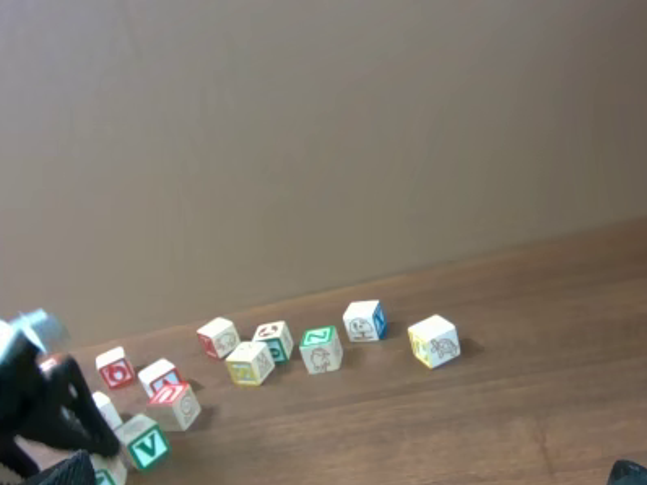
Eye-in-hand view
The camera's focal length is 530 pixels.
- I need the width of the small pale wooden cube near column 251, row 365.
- roughly 44 mm
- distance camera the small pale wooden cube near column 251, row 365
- roughly 485 mm
